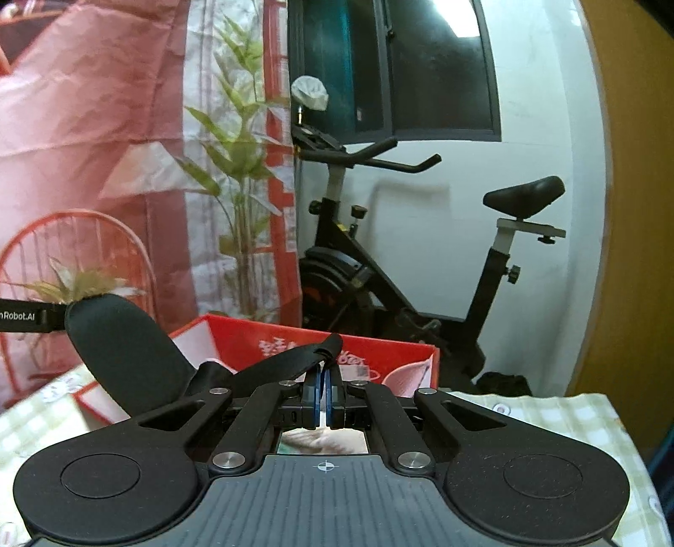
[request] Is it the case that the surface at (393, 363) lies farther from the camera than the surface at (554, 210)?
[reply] no
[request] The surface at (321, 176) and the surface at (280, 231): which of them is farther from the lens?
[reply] surface at (321, 176)
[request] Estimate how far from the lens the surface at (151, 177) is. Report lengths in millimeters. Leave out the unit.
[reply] 612
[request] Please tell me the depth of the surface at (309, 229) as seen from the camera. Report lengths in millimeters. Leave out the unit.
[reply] 1175
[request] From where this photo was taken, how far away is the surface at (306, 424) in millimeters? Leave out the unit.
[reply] 95
